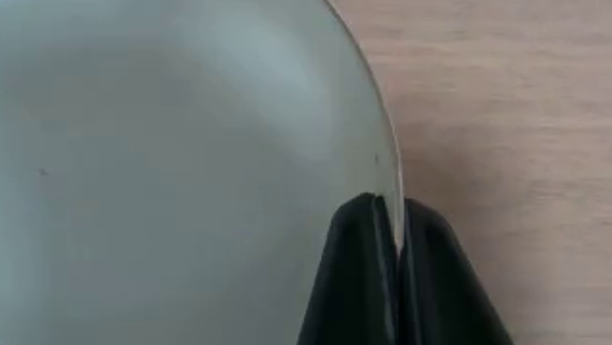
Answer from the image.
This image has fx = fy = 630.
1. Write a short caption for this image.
Black gripper at the rim of a pale dish
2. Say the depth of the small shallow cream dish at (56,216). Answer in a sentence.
It's roughly 6.7 in from the lens.
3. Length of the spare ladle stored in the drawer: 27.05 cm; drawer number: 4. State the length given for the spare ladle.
27.05 cm
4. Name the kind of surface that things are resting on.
A wood-grain surface
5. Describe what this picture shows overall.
A close-up view shows part of a pale, smooth, round dish with a thin curved rim, resting on a wood-grain surface. Two dark gripper fingers reach in from the bottom and close around the rim. The image is slightly blurry, with a couple of small dark specks on the pale surface.
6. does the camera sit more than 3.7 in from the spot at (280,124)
yes
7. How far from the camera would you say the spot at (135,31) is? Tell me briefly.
About 6.7 in.
